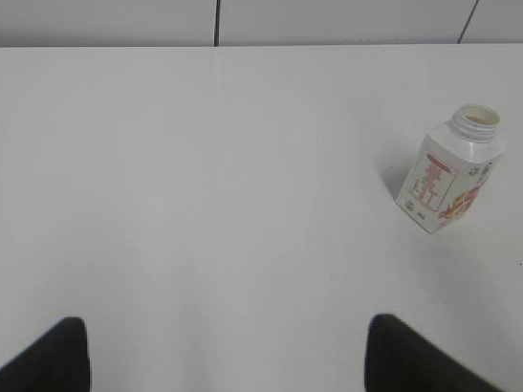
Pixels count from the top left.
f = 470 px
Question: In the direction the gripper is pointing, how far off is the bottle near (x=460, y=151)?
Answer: Roughly 10 inches ahead of the tips.

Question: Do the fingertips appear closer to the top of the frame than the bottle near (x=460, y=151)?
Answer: No.

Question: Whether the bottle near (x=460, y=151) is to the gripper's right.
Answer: yes

